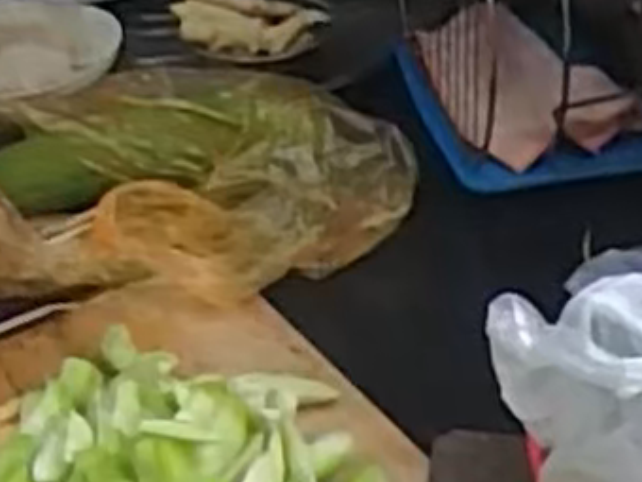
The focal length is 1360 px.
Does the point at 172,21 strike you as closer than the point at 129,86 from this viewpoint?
No

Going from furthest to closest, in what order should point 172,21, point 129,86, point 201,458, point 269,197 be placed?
point 172,21
point 129,86
point 269,197
point 201,458

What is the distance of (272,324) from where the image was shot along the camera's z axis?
0.869m

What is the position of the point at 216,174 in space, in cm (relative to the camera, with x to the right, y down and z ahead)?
(-7.2, -4.5, 92.8)

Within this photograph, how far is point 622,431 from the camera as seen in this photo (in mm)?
564

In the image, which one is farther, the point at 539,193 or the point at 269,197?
the point at 539,193

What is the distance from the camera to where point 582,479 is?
0.595m

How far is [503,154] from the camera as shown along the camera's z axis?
1015mm

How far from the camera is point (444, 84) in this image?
1.136 meters

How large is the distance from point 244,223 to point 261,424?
0.688 ft

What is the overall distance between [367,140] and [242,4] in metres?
0.226

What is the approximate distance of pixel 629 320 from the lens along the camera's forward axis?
51.4cm

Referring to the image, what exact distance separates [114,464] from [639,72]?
54.0 centimetres

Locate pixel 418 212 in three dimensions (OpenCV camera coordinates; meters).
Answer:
(0.068, -0.020, 0.962)

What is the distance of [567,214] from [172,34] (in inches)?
14.41

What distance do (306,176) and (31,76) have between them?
32.3cm

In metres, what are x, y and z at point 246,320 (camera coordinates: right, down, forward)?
(-0.048, 0.050, 0.868)

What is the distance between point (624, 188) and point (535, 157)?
0.073 metres

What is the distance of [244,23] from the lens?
108.7cm

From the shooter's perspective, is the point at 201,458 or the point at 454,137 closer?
the point at 201,458

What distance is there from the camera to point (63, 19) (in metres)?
1.152

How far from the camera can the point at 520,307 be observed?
1.712ft

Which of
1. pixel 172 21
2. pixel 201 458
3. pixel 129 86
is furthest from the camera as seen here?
pixel 172 21
